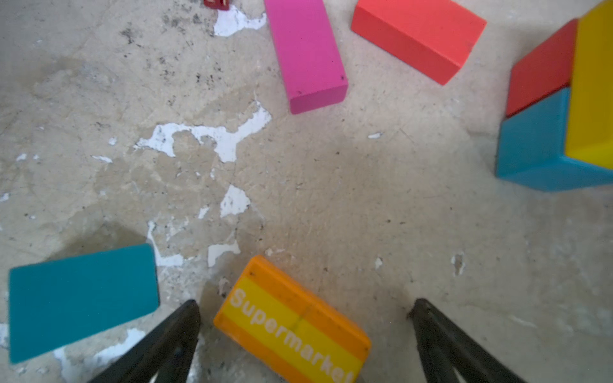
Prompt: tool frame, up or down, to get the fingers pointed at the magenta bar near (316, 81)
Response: It's up.

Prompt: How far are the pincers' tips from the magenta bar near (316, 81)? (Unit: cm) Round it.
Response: Around 10 cm to the magenta bar.

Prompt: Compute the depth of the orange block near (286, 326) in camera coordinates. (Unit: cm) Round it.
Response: Its depth is about 8 cm.

